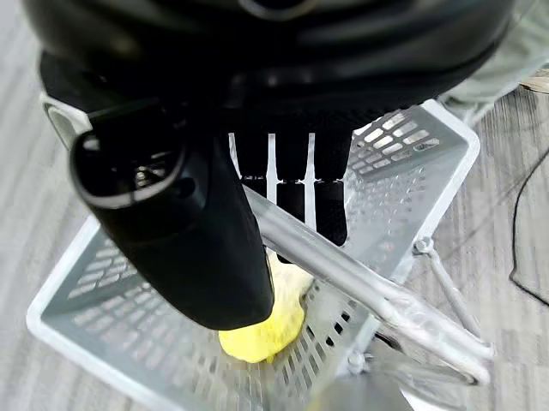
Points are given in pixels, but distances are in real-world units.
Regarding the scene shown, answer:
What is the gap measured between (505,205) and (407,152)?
544 millimetres

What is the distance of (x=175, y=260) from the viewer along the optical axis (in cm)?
6.6

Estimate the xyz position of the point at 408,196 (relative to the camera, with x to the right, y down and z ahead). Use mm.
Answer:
(154, -19, 298)

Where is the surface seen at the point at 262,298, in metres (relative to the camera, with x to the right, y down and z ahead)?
(-0.004, 0.032, 0.097)

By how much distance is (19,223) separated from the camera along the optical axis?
0.685 metres

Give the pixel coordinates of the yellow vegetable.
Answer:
(267, 330)

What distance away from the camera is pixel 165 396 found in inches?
8.13

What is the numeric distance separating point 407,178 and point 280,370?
273mm

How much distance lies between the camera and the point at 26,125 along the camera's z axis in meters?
0.771

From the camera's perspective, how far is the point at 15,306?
62.3 cm

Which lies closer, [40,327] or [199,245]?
[199,245]

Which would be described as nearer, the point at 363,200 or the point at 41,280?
the point at 363,200

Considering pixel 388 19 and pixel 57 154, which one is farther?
pixel 57 154

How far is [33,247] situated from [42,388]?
1.095 ft

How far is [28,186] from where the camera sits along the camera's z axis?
71.4cm

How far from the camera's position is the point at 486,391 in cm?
55.5

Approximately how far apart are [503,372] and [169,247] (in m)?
0.805

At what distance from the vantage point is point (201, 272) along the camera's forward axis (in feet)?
0.236
